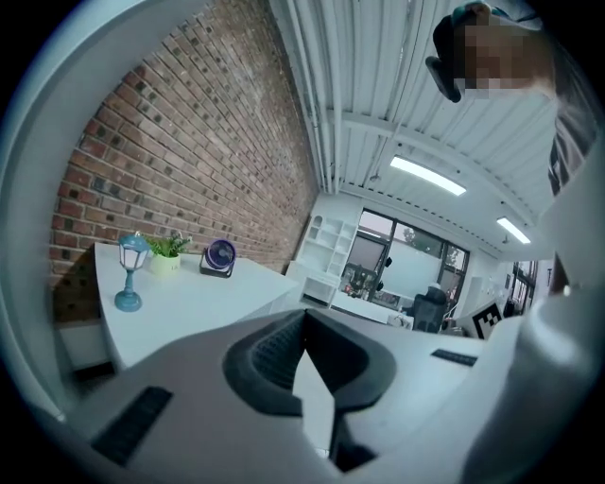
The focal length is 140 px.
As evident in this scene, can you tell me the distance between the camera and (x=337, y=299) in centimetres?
306.5

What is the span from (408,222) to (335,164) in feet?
8.385

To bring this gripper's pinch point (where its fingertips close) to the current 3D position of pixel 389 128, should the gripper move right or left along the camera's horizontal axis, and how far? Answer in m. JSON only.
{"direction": "right", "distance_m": 1.036}

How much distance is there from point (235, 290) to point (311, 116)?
6.243ft

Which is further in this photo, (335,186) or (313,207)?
(313,207)

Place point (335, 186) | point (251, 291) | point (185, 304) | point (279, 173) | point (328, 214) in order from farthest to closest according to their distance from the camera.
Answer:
point (328, 214), point (335, 186), point (279, 173), point (251, 291), point (185, 304)

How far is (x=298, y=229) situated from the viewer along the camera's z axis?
281.4cm

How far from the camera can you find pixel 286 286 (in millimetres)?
1010

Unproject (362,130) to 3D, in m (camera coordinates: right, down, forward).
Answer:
(0.852, -1.606, 1.671)

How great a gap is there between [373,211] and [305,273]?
93.51 inches

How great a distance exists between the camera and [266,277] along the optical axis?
102.4cm

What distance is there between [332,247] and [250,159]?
231.7cm

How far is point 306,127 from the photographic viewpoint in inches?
62.44

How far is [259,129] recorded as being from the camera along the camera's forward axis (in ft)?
3.017

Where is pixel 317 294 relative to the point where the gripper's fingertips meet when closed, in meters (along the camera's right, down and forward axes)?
(0.294, 1.122, 2.944)

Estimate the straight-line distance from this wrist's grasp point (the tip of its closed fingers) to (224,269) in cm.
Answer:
77.3

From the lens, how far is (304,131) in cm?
159.3

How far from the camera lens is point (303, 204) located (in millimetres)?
2596

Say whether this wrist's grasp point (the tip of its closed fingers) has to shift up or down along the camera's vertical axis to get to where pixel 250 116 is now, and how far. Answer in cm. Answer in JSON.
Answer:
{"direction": "up", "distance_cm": 93.4}

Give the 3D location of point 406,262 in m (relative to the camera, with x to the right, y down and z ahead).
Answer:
(2.582, 0.521, 3.132)

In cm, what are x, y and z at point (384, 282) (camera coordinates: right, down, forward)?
(197.6, 99.4, 315.8)

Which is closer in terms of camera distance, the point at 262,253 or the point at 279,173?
the point at 279,173

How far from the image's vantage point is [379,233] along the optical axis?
3.312 meters

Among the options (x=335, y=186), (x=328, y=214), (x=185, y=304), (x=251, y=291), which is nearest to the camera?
(x=185, y=304)

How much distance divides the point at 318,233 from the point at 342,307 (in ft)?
5.835

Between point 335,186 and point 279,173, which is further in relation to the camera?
point 335,186

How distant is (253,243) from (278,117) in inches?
49.52
